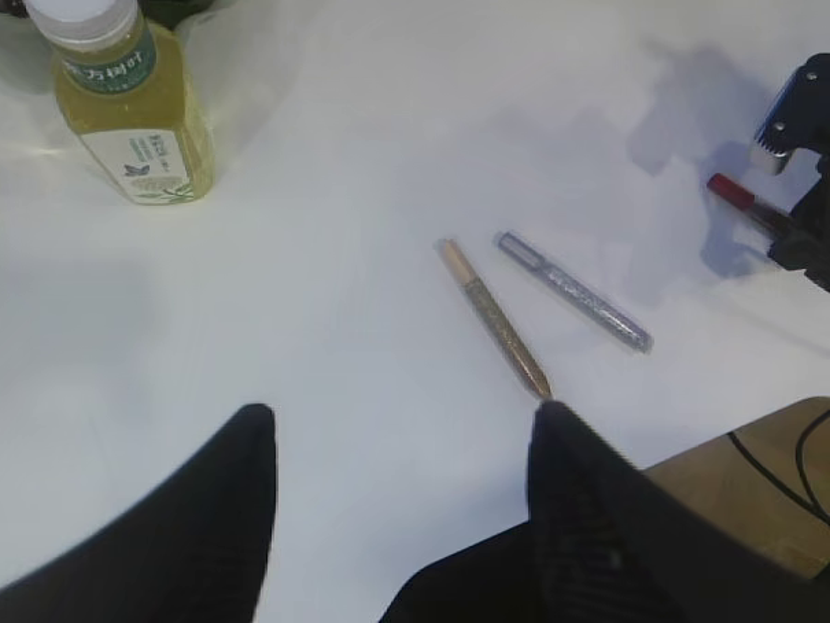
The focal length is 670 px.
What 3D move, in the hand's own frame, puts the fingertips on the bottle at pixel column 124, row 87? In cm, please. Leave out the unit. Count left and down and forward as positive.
12.4, -4.0, 21.2

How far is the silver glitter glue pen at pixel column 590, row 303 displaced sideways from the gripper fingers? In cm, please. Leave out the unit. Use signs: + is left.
-13.4

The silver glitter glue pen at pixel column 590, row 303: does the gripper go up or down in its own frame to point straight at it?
down

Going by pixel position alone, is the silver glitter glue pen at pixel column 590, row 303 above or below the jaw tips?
above

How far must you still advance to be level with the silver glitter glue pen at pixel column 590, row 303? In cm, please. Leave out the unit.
33.1

